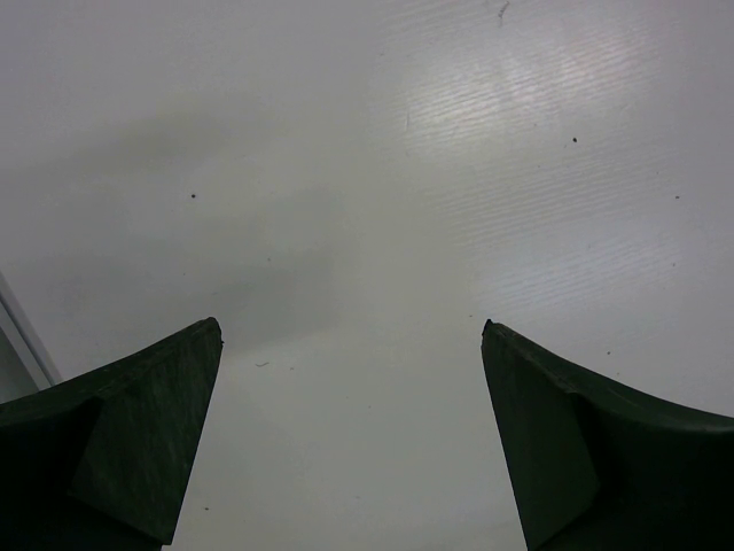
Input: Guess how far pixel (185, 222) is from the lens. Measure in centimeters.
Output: About 28.9 cm
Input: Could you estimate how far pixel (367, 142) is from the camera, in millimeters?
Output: About 282 mm
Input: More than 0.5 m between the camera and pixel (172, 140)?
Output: No
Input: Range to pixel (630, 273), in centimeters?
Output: About 32.5 cm
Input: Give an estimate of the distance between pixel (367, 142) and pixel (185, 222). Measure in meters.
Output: About 0.128 m
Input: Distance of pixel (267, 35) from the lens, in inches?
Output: About 10.2 in
